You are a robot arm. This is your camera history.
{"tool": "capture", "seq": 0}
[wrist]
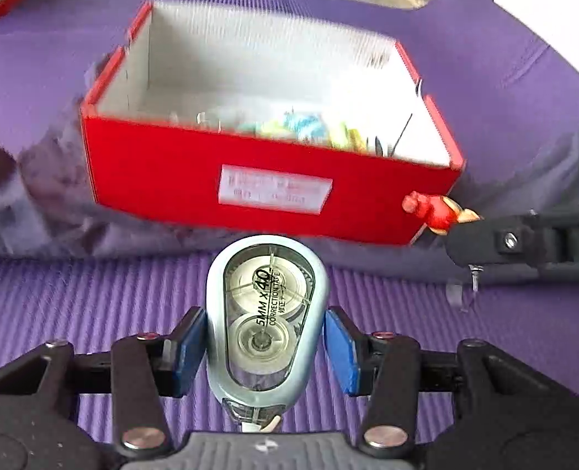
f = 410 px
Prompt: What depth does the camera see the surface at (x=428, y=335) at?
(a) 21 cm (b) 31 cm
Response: (b) 31 cm

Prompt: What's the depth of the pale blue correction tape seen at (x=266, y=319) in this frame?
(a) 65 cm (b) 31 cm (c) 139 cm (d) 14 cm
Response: (d) 14 cm

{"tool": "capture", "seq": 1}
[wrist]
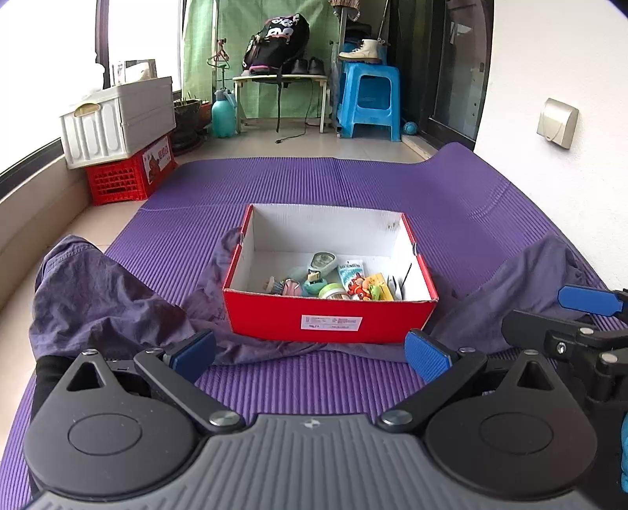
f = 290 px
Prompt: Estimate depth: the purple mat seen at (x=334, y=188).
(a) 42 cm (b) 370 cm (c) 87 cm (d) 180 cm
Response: (c) 87 cm

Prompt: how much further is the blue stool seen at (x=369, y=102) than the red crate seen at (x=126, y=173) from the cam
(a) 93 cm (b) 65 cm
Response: (b) 65 cm

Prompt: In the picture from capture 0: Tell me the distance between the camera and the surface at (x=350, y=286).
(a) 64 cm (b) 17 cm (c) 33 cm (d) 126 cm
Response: (c) 33 cm

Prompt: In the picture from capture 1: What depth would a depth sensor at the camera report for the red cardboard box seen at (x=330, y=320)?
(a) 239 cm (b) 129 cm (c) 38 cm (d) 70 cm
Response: (c) 38 cm

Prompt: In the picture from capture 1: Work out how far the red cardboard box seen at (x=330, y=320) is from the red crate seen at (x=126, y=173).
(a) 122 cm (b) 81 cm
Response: (b) 81 cm

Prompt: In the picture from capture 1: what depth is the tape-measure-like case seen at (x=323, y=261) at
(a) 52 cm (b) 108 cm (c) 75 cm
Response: (a) 52 cm

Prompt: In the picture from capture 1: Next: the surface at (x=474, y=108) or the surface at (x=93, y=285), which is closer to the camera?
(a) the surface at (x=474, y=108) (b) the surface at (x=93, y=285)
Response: (b) the surface at (x=93, y=285)

